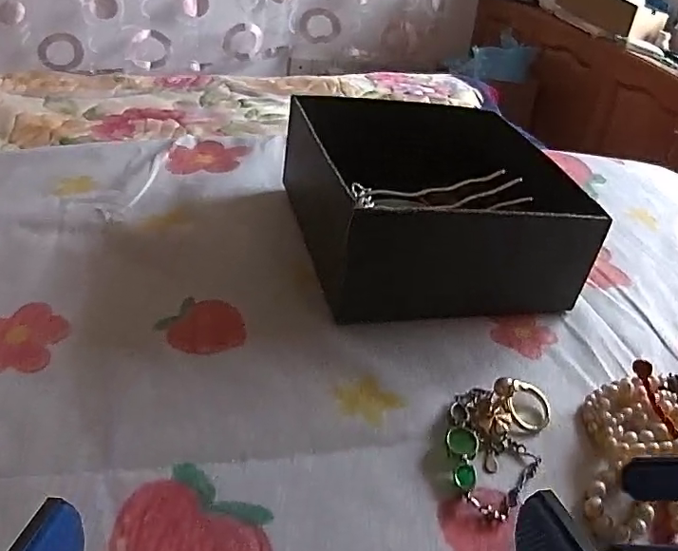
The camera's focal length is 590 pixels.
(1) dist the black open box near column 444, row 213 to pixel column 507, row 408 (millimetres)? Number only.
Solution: 79
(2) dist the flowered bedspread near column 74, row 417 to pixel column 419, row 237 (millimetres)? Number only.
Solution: 145
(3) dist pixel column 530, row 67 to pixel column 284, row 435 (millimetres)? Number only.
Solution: 1995
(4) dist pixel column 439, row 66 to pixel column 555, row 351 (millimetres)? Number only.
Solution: 2182
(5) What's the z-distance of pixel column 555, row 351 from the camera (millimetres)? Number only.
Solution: 254
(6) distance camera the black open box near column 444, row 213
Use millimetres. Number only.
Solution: 223
